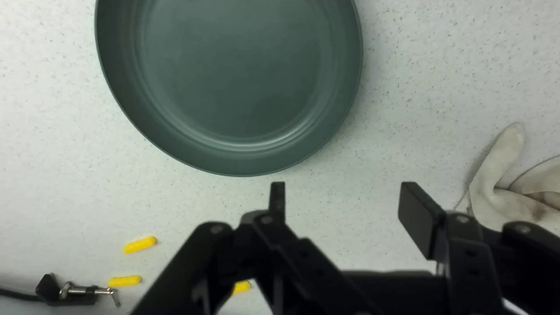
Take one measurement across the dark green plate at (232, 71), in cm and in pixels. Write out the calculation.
Actual size ≈ 25.0 cm
Opposite edges: (110, 87), (356, 87)
Apparent size = 356 - 110 = 246 px
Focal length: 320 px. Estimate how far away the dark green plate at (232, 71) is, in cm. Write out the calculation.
Distance from the camera = focal length × actual size / apparent size = 320 × 25.0 / 246 = 32.5 cm
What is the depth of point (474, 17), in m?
0.294
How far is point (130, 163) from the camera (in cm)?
41.2
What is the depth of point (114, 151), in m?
0.405
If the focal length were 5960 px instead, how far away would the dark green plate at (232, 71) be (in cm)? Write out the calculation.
Distance from the camera = focal length × actual size / apparent size = 5960 × 25.0 / 246 = 605.7 cm
